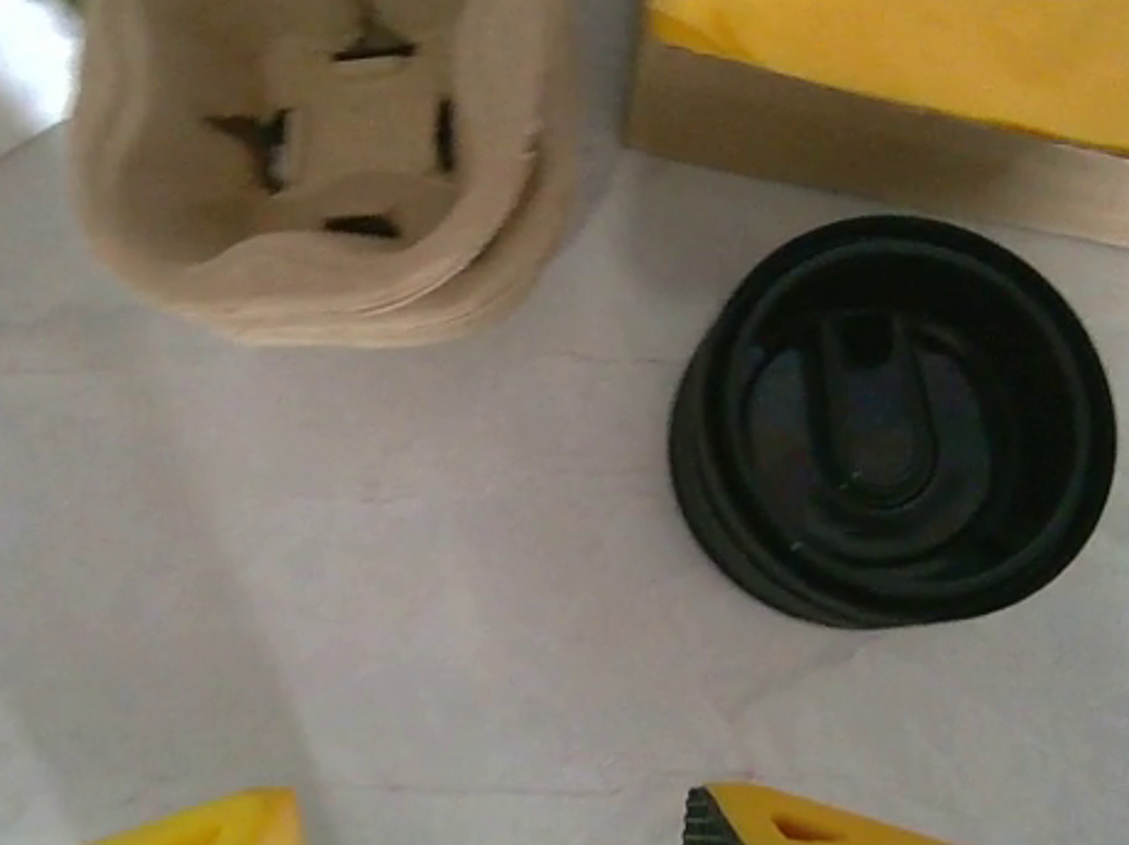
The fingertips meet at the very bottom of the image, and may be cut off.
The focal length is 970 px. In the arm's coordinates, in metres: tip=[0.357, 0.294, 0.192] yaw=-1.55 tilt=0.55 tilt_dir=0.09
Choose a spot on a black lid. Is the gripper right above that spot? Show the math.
Black lid: at (897, 434)
Where the gripper would land: (521, 657)
Offset right in the image ≈ 0.089 m
Offset up in the image ≈ 0.055 m
Image right, in the arm's axes = (cos(yaw), sin(yaw)) = (cos(-1.55), sin(-1.55)) = (0.021, -1.000)
Image up, in the arm's axes = (-sin(yaw), cos(yaw)) = (1.000, 0.021)
Move = offset right × image right + offset up × image up = 0.089 × (0.021, -1.000) + 0.055 × (1.000, 0.021) = (0.057, -0.088) m
Goal = tip + move = (0.357, 0.294) + (0.057, -0.088) = (0.414, 0.206) m
Distance to move = √(0.057² + (-0.088)²) = 0.105 m
Lined up (within 0.02 m)? 0.105 ≥ 0.02, so no
